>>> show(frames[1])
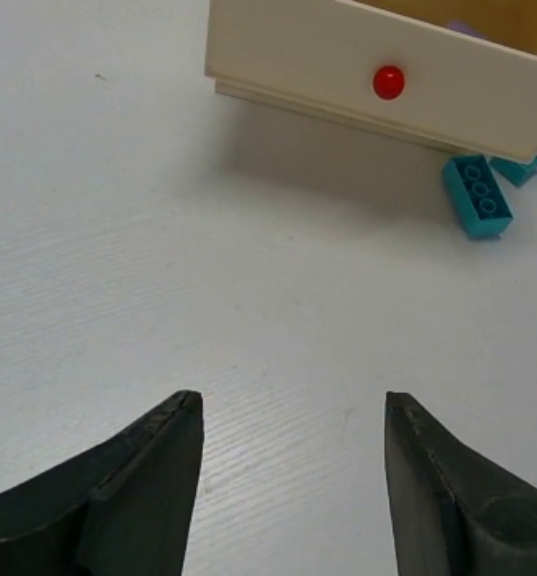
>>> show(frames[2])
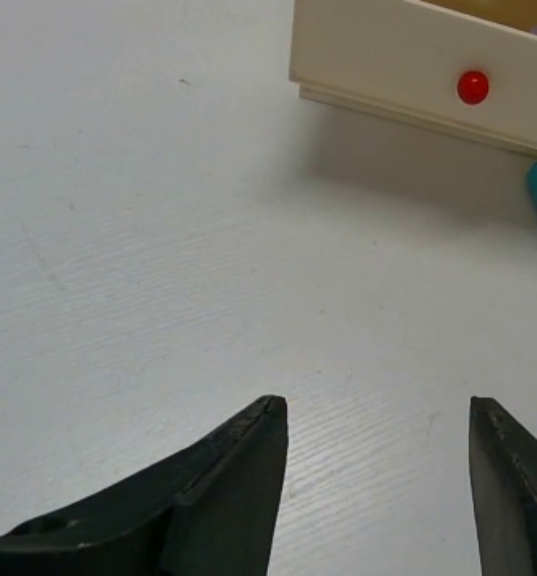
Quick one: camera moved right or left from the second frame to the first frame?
Right.
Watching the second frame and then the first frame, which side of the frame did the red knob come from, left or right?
Right.
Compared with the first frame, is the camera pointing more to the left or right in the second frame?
Left.
